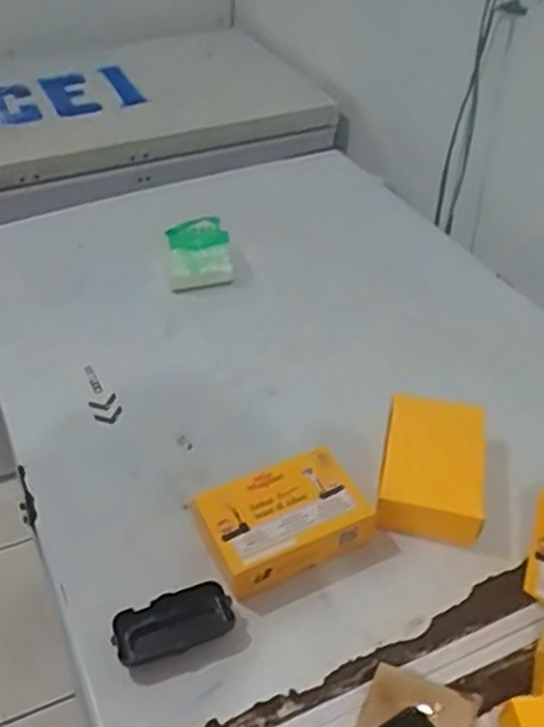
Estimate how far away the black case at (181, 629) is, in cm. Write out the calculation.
Opposite edges: (114, 645), (231, 598)
Real span ≈ 12.0 cm
Apparent span = sqrt((231 - 114)^2 + (645 - 598)^2) = 126 px
Focal length ≈ 740 px
Distance from the camera = focal length * real span / apparent span = 740 * 12.0 / 126 = 70.5 cm
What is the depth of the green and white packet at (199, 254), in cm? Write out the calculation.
Opposite edges: (194, 218), (205, 288)
Real span ≈ 10.9 cm
Apparent span = sqrt((205 - 194)^2 + (288 - 218)^2) = 71 px
Distance from the camera = focal length * real span / apparent span = 740 * 10.9 / 71 = 113.6 cm
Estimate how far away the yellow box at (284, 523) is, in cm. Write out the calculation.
Opposite edges: (210, 554), (355, 484)
Real span ≈ 16.5 cm
Apparent span = sqrt((355 - 210)^2 + (554 - 484)^2) = 161 px
Distance from the camera = focal length * real span / apparent span = 740 * 16.5 / 161 = 75.8 cm
